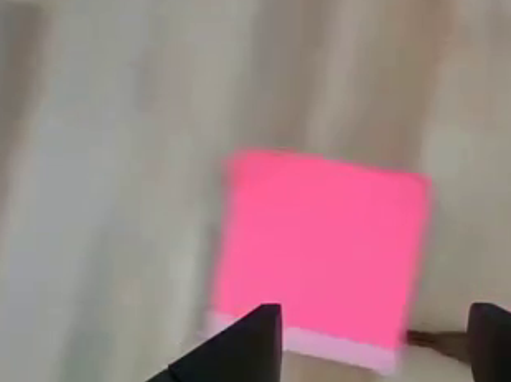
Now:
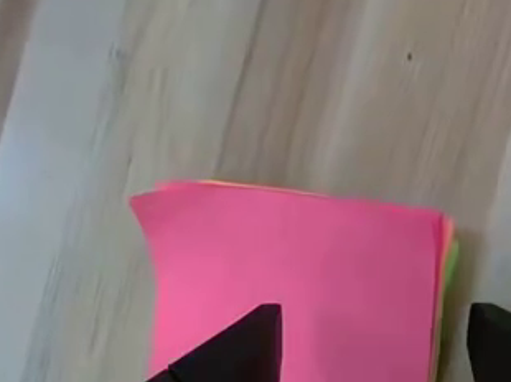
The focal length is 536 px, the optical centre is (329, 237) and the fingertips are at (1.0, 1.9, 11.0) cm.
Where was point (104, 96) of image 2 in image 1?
[134, 97]
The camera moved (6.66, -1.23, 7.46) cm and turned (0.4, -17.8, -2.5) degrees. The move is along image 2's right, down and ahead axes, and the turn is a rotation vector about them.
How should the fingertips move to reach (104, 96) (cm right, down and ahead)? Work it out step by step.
Match in image 1: (134, 97)
Lens distortion: small
With the camera's turn undone = (134, 97) rotated by (-0.4, 17.8, 2.5) degrees = (314, 105)
Disparity in x = 314 - 104 = 210 px
Pixels from centre = 314 - 329 = -15 px
Depth = (focal length * move right - pixels from centre * move ahead) / disparity = (536 * 6.66 - (-15) * 7.46) / 210 = (3569.76 - (-111.9)) / 210 = 3681.66 / 210 = 17.5 cm
Right of the camera = (x - centre x) * depth / focal length = (104 - 329) * 17.5 / 536 = -7.3 cm
Down from the camera = (y - centre y) * depth / focal length = (96 - 237) * 17.5 / 536 = -4.6 cm
From the fingertips = (right, down, depth) - fingertips = (-7.3, -4.6, 17.5) - (1.0, 1.9, 11.0) = (-8.3, -6.5, 6.5) cm
Would closing now pinch that exact spot? no
